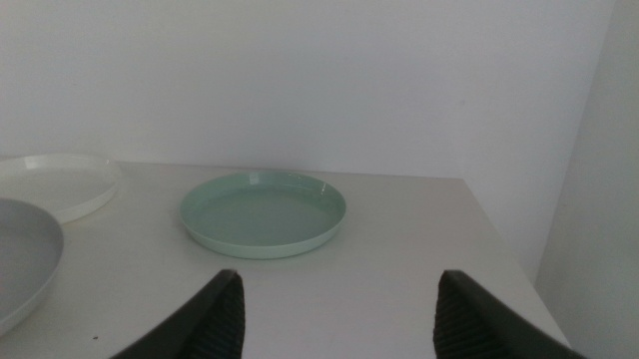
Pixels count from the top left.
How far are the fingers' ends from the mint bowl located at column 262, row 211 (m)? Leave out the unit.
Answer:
0.424
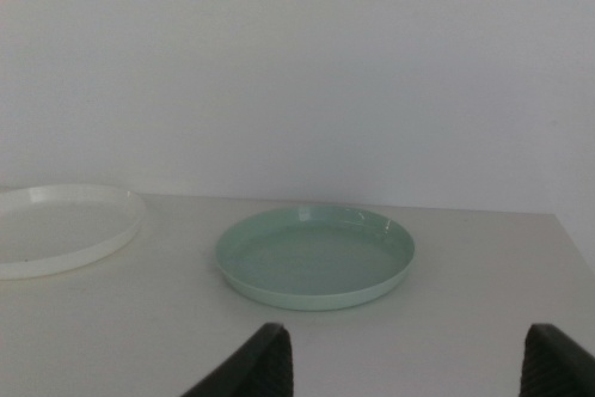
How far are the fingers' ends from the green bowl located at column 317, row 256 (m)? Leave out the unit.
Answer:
0.418
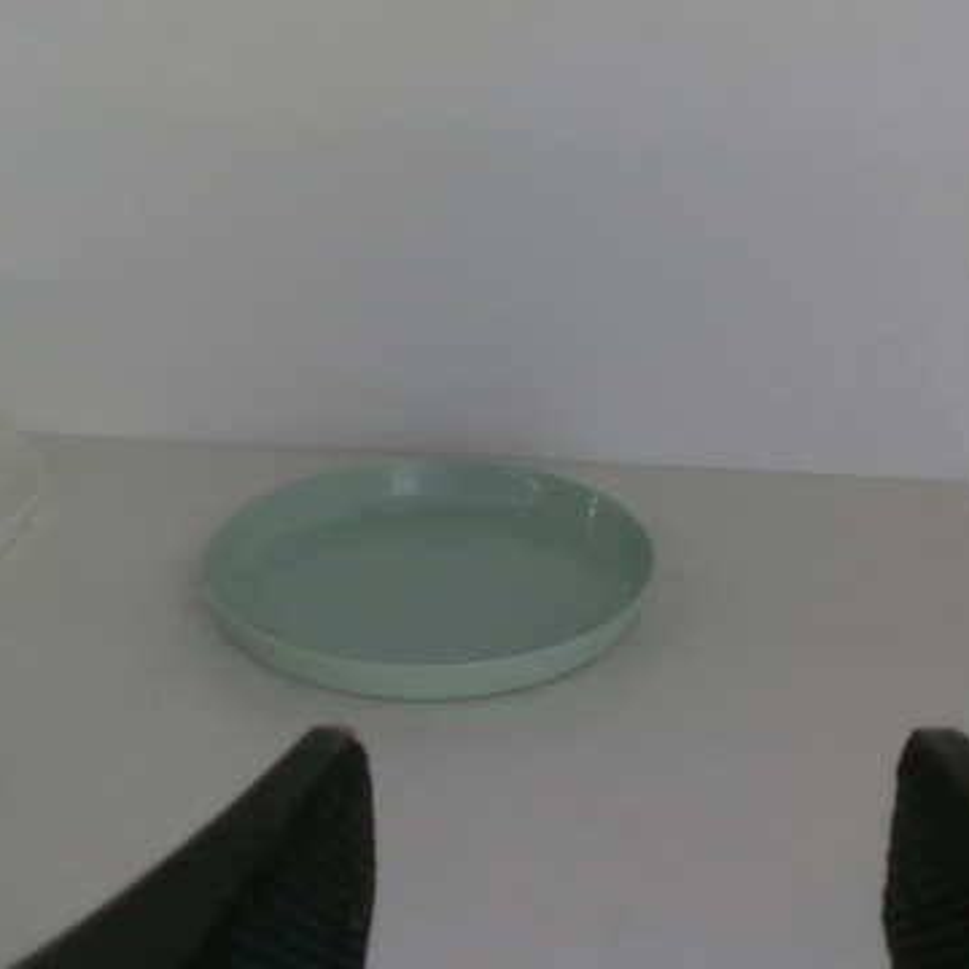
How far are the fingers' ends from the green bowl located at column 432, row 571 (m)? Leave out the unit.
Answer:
0.422
